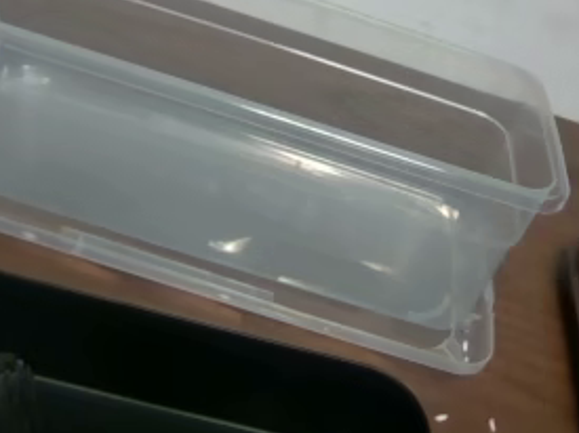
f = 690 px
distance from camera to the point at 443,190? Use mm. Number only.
284
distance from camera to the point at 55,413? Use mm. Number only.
267
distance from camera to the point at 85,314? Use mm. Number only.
263
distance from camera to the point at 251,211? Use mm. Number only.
319
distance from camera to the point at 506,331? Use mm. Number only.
361
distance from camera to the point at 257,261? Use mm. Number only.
340
